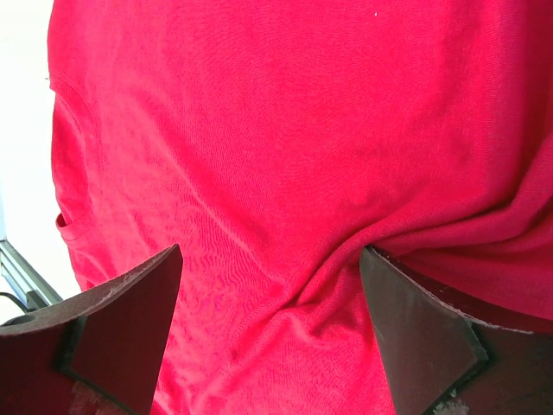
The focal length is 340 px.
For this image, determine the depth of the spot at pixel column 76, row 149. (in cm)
33.3 cm

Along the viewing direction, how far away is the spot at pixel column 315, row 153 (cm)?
16.4 cm

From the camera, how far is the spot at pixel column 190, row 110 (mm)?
222 mm

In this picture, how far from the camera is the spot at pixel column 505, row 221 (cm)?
11.3 cm

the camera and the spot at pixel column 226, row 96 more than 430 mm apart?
no

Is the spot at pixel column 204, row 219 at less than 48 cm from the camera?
yes

